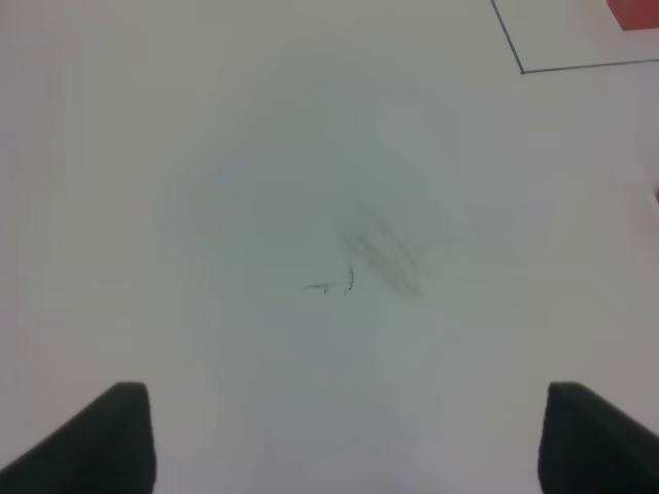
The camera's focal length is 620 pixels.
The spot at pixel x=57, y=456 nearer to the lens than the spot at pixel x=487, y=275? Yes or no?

Yes.

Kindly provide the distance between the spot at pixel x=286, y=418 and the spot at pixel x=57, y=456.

About 26.9 cm apart.

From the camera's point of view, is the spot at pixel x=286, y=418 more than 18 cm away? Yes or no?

Yes.

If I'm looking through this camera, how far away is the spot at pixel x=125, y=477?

The camera is 10.7 cm from the spot at pixel x=125, y=477.

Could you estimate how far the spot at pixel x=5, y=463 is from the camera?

Depth: 33.9 cm.

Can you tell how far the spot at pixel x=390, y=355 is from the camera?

Its depth is about 37.1 cm.

